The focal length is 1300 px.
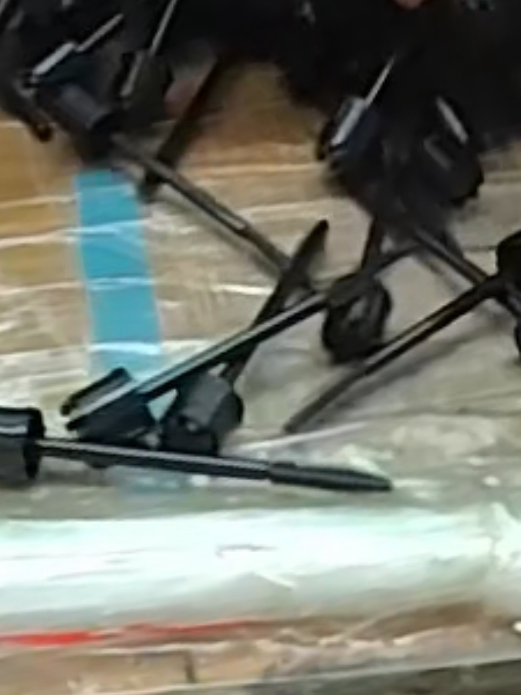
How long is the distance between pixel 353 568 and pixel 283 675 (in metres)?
0.024

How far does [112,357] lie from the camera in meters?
0.296

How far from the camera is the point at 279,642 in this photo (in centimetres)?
23.8

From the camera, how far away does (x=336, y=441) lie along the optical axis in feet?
0.915

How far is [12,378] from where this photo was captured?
28.9 cm

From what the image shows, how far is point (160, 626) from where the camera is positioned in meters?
0.234

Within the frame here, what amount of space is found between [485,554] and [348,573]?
26mm

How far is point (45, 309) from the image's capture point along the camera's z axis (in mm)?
305

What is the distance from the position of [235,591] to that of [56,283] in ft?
0.355

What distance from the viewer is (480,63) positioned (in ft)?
1.174

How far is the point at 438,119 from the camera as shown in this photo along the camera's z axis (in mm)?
352

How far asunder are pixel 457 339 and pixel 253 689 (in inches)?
4.36

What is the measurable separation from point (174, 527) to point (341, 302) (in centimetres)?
8.1

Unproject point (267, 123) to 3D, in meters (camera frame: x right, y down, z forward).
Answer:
(0.001, -0.061, 0.367)

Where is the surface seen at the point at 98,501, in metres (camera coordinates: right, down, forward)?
(-0.033, 0.031, 0.258)

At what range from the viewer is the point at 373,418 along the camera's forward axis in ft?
0.946

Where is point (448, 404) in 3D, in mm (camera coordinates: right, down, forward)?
(41, 13, 293)
